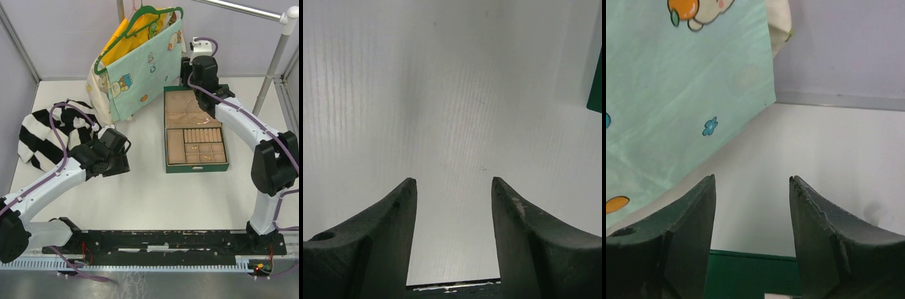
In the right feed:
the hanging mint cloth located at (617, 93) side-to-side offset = Left by 9.8 cm
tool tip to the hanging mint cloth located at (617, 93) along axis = 7.4 cm
